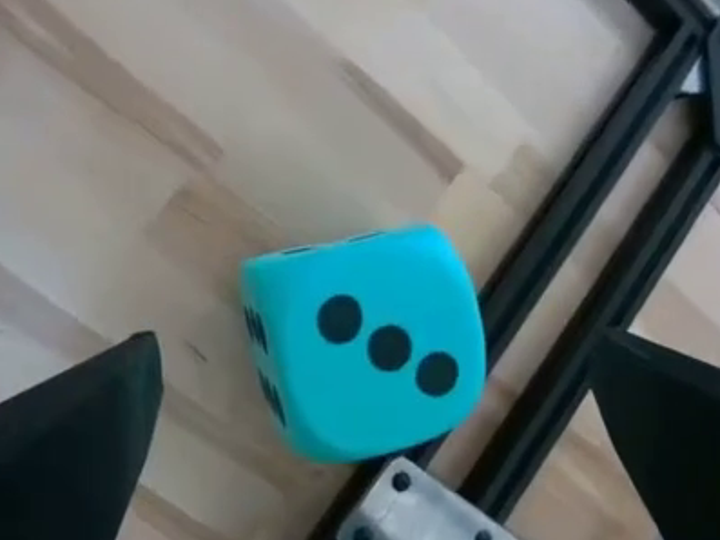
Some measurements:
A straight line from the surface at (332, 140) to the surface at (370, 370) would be 126 millimetres long.
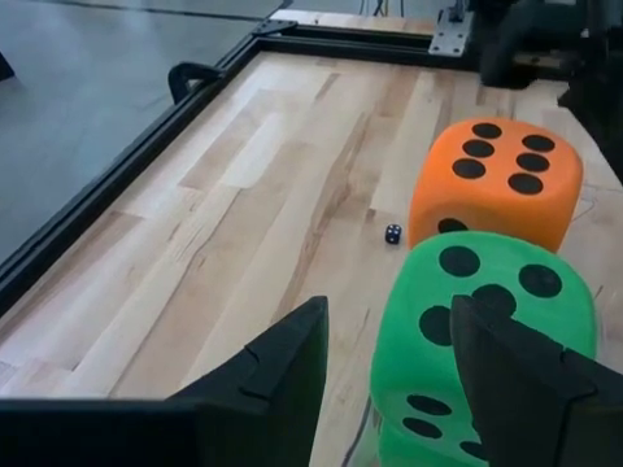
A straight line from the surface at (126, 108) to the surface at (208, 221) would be 2438 millimetres long.
